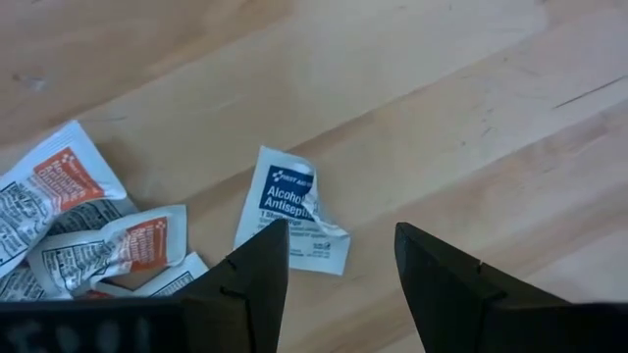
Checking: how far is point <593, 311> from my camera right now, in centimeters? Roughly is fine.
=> About 4 centimeters.
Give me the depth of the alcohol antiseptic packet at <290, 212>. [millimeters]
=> 132 millimeters.
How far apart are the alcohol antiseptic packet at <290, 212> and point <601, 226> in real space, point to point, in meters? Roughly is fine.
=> Roughly 0.17 meters.
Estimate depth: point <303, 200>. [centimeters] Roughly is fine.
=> I'd say 13 centimeters.
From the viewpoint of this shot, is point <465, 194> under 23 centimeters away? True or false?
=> True
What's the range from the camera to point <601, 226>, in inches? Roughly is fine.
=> Maybe 7 inches.
